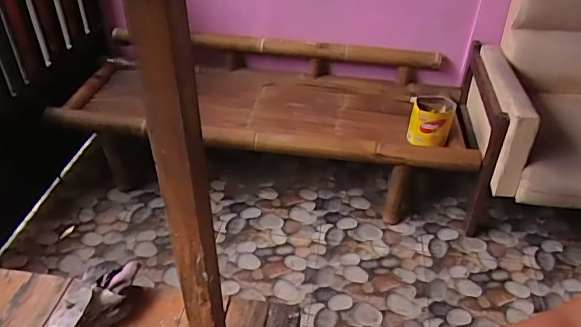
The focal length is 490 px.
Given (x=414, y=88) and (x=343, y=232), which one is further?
(x=414, y=88)

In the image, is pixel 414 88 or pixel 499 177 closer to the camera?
pixel 499 177

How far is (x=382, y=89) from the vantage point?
2.30 m

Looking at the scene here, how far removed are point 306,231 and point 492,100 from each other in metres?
0.88

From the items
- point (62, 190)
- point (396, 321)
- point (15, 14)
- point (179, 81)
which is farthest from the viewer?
point (62, 190)

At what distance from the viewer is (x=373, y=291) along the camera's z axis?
1.75m

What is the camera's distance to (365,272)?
181.9cm

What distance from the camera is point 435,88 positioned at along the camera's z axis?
2239mm

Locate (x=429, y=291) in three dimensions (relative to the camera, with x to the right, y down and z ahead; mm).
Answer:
(501, 459, 1759)

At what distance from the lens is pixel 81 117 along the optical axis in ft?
6.50

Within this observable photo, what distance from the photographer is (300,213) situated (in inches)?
82.07

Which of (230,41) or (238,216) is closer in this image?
(238,216)

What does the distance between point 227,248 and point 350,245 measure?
487 mm

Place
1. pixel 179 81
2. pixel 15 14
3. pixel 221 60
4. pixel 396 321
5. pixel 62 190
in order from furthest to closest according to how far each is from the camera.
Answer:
pixel 221 60 → pixel 62 190 → pixel 15 14 → pixel 396 321 → pixel 179 81

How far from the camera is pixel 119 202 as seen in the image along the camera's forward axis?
2.13 m

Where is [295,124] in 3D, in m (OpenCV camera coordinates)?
(0.022, -0.156, 2.010)

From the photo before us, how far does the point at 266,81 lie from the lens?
8.274 ft

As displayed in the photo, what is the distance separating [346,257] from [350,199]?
336 millimetres

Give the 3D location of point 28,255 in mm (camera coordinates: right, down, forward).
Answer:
(-995, 352, 1875)

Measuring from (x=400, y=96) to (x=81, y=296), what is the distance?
177.6 centimetres

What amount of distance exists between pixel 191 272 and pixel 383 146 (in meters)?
1.40

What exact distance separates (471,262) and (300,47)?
119.8cm

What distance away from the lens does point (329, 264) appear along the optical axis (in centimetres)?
185.3
